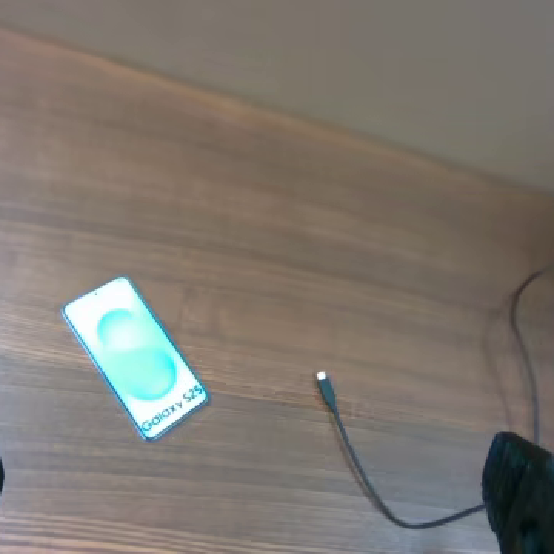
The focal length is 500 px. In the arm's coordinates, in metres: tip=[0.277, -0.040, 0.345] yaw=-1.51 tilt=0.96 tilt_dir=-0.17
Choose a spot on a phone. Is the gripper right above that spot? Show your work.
Phone: at (143, 367)
Spot straight below the gripper: (112, 509)
Gap right in the image ≈ 0.013 m
Gap up in the image ≈ 0.118 m
Image right, in the arm's axes = (cos(yaw), sin(yaw)) = (cos(-1.51), sin(-1.51)) = (0.061, -0.998)
Image up, in the arm's axes = (-sin(yaw), cos(yaw)) = (0.998, 0.061)
Move = gap right × image right + gap up × image up = 0.013 × (0.061, -0.998) + 0.118 × (0.998, 0.061) = (0.119, -0.006) m
New position = tip + move = (0.277, -0.040) + (0.119, -0.006) = (0.396, -0.046) m
Length of the move = √(0.119² + (-0.006)²) = 0.119 m
Lined up (within 0.02 m)? 0.119 ≥ 0.02, so no
